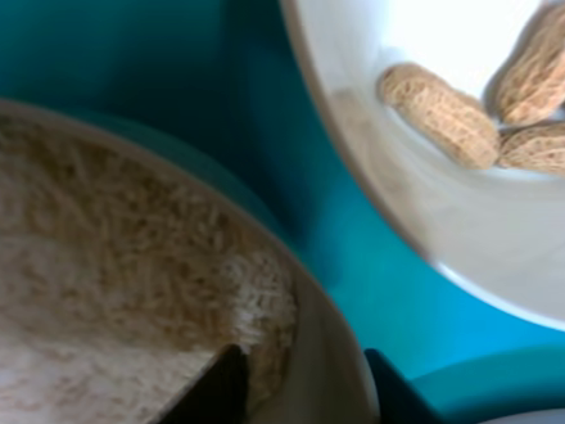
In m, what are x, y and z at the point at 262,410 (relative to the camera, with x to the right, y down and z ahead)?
(-0.005, 0.049, 0.103)

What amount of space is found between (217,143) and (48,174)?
35mm

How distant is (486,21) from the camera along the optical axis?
0.080 metres

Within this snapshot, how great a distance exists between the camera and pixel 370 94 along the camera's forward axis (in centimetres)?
8.0

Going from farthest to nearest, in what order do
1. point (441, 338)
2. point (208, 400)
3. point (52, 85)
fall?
point (441, 338) → point (52, 85) → point (208, 400)

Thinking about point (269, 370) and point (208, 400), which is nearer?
point (208, 400)

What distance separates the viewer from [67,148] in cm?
8.4

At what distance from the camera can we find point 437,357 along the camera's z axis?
0.396ft

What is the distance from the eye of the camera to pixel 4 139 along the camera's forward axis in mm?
84

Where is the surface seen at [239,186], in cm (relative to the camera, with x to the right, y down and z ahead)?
(-1.0, -0.6, 9.5)

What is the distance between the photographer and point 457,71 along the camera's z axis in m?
0.083

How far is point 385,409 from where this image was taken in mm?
71

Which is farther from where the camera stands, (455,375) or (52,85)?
(455,375)

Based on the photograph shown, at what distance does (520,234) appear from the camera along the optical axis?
0.074m

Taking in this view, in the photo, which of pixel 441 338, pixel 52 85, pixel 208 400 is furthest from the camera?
pixel 441 338

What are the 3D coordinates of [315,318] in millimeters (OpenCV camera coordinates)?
(7, 23, 91)

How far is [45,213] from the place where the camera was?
89mm

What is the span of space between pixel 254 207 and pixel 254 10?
40 mm

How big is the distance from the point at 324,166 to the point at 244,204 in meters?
0.021

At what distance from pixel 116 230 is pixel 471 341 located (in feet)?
0.331

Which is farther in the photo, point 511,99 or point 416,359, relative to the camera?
point 416,359

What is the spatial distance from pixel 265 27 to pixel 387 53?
0.083 feet

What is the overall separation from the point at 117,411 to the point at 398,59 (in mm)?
109
